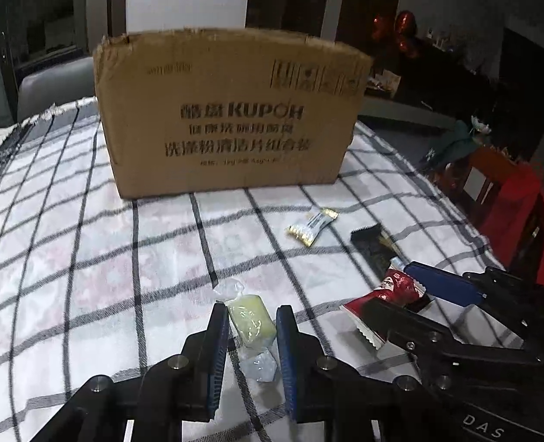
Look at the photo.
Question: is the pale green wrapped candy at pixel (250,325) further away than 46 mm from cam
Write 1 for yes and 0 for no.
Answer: 1

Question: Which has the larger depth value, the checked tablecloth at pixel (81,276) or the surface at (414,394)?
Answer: The checked tablecloth at pixel (81,276) is the more distant one.

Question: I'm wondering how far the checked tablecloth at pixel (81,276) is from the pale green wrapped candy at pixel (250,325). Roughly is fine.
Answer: roughly 153 mm

